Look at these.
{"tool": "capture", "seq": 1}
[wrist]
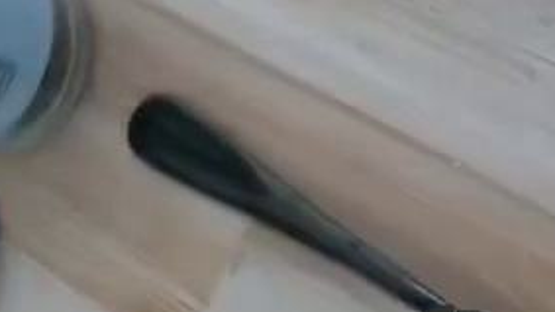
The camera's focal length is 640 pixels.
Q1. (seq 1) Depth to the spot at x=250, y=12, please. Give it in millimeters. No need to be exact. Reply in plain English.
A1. In camera coordinates, the spot at x=250, y=12 has a depth of 175 mm.

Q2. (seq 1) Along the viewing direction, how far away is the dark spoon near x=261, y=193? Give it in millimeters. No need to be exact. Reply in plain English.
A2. The depth of the dark spoon near x=261, y=193 is 165 mm.

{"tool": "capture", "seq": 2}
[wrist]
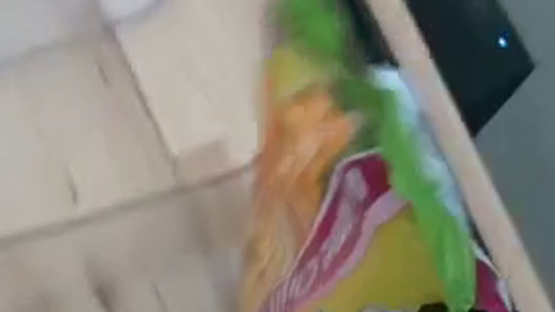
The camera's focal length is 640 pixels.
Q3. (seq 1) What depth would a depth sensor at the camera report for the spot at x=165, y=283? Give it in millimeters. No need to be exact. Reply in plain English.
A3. As far as I can tell, the spot at x=165, y=283 is 174 mm from the camera.

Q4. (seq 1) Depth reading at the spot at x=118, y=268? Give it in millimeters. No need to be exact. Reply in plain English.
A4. From the lens, the spot at x=118, y=268 is about 180 mm away.

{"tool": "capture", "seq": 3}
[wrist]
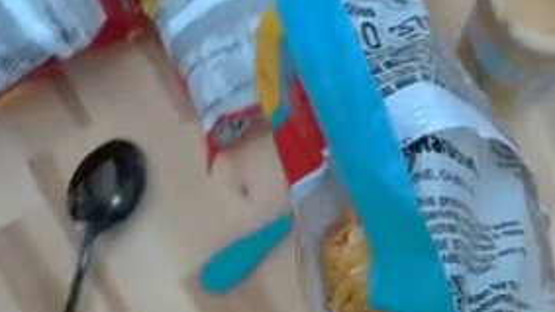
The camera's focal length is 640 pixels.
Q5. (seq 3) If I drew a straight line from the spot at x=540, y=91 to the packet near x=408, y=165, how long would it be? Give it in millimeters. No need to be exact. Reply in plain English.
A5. The distance of the spot at x=540, y=91 from the packet near x=408, y=165 is about 244 mm.

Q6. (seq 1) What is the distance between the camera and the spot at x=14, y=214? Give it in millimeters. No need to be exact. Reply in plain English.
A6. The estimated depth of the spot at x=14, y=214 from the camera is 197 mm.

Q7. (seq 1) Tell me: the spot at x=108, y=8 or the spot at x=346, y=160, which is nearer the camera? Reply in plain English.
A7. In the depth comparison of the spot at x=108, y=8 and the spot at x=346, y=160, the closer one is the spot at x=346, y=160.

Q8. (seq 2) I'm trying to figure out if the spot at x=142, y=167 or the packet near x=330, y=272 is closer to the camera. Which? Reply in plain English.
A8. Of the spot at x=142, y=167 and the packet near x=330, y=272, the lower depth value goes to the packet near x=330, y=272.

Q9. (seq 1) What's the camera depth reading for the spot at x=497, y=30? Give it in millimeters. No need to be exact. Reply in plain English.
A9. As far as I can tell, the spot at x=497, y=30 is 147 mm from the camera.

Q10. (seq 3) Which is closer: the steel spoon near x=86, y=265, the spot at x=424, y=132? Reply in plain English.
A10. Between the steel spoon near x=86, y=265 and the spot at x=424, y=132, the lens is nearest to the spot at x=424, y=132.

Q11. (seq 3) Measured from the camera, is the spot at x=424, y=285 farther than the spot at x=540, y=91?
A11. No.

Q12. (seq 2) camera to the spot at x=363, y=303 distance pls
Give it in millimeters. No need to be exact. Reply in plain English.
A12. The spot at x=363, y=303 lies at roughly 123 mm from the camera.

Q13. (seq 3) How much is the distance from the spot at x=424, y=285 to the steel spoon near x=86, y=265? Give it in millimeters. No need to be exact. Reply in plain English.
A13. The direct distance between the spot at x=424, y=285 and the steel spoon near x=86, y=265 works out to 316 mm.

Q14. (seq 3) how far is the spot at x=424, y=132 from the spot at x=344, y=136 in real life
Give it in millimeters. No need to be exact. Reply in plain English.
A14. Measured point to point, the spot at x=344, y=136 and the spot at x=424, y=132 are 14 mm apart.

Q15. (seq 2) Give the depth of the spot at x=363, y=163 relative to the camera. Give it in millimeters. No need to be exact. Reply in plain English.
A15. The spot at x=363, y=163 lies at roughly 128 mm from the camera.

